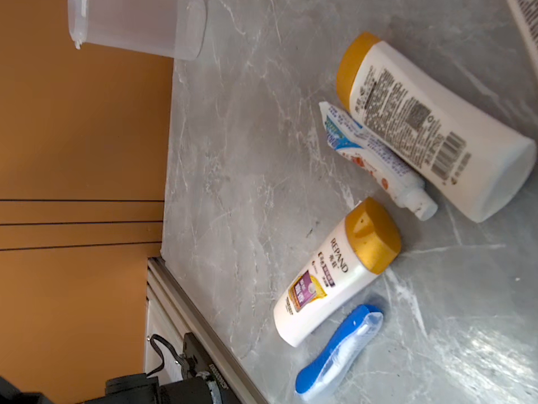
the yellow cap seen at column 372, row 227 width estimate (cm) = 2.7
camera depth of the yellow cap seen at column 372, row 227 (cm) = 21.6
